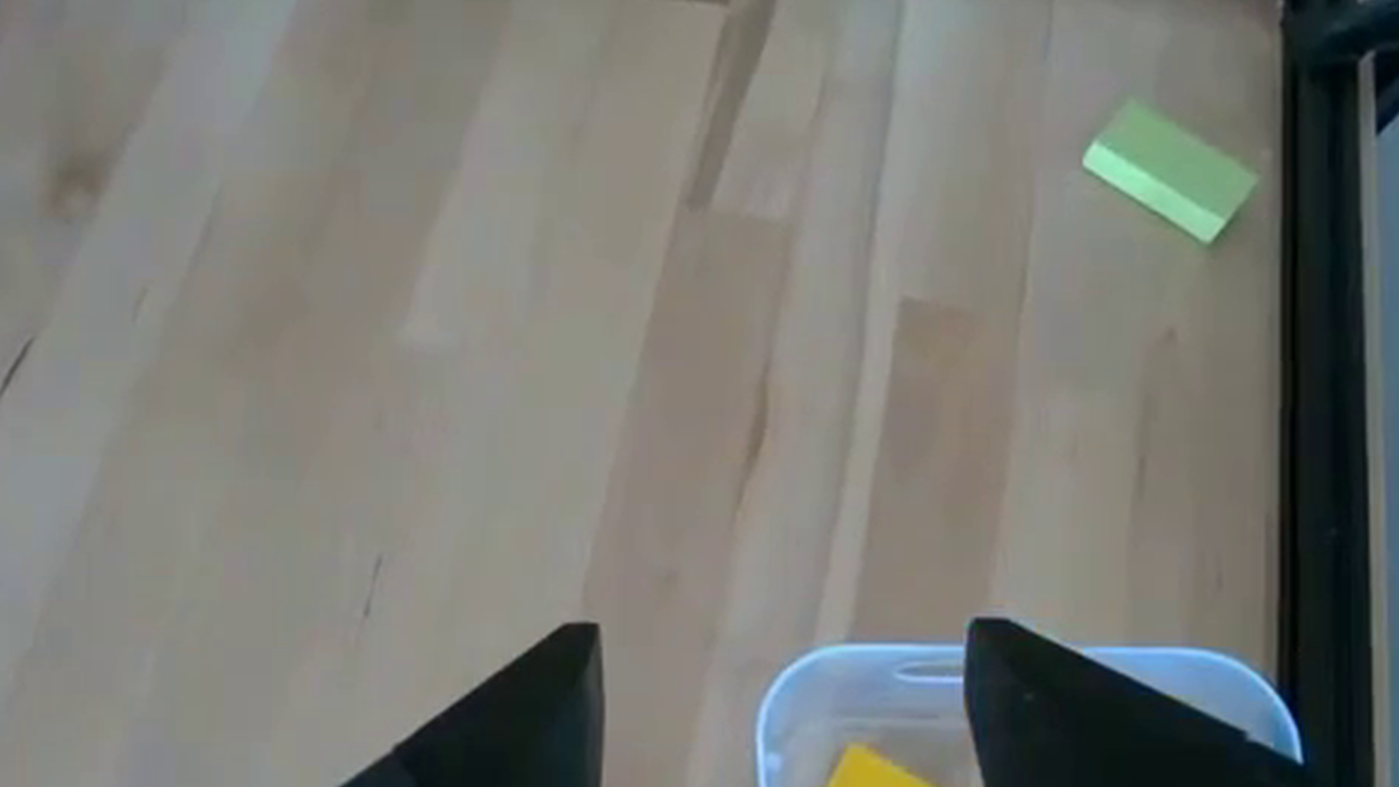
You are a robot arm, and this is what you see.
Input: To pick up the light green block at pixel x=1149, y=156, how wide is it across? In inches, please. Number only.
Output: 1.3
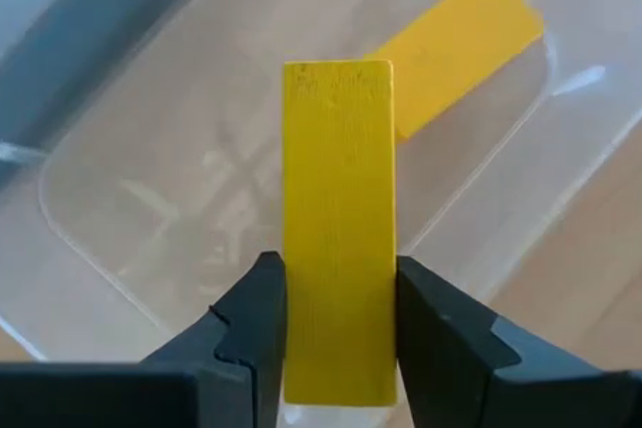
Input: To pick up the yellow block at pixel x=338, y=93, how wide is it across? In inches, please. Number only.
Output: 0.9
